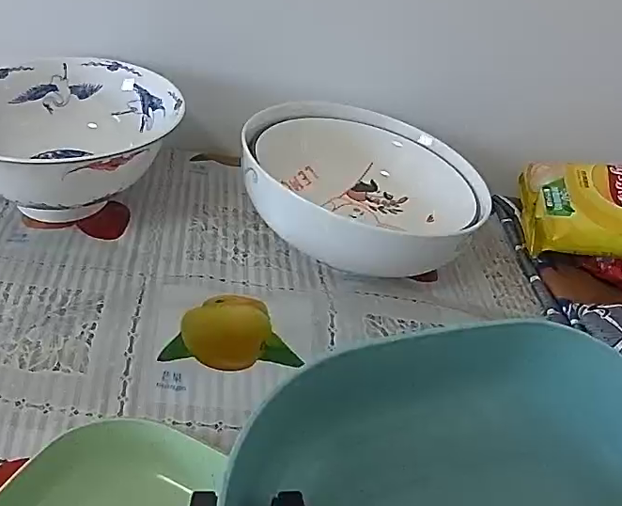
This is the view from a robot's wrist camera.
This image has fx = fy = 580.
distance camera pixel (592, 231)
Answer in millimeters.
472 millimeters.
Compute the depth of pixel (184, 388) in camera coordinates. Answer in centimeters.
31.3 centimeters.
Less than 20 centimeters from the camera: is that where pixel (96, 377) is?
No.
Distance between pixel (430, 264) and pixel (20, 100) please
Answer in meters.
0.351 meters.
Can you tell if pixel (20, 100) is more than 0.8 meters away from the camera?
No.
